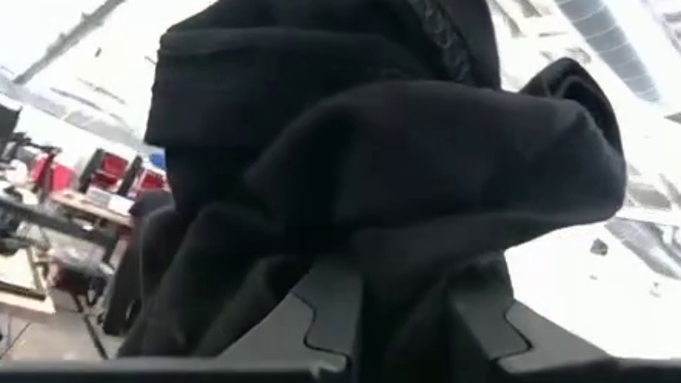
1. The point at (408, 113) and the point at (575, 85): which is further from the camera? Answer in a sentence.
Of the pair the point at (408, 113) and the point at (575, 85), the one farther out is the point at (575, 85).
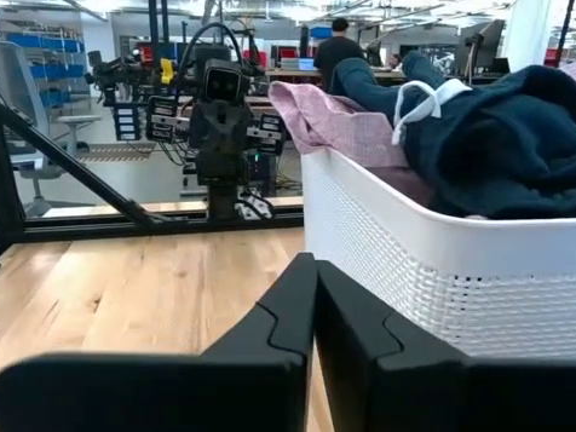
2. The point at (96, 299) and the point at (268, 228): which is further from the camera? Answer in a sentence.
Of the pair the point at (96, 299) and the point at (268, 228), the one farther out is the point at (268, 228).
